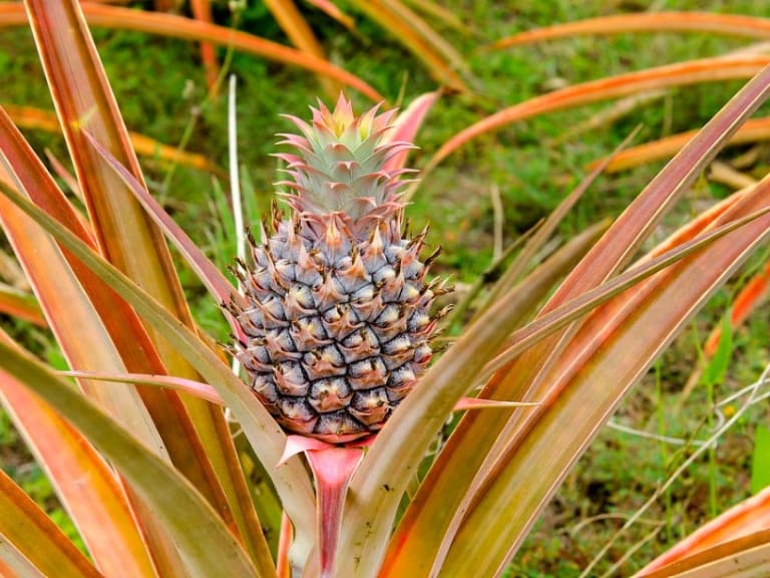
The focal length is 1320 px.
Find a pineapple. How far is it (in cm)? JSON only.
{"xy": [337, 285], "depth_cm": 68.6}
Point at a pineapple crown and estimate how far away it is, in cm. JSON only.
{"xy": [344, 166], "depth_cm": 69.0}
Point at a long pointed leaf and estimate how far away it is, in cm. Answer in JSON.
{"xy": [428, 420], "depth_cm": 61.2}
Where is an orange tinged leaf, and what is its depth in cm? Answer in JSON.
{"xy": [135, 138], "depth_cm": 138.3}
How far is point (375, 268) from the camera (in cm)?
69.2
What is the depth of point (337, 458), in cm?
69.0
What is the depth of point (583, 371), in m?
0.76
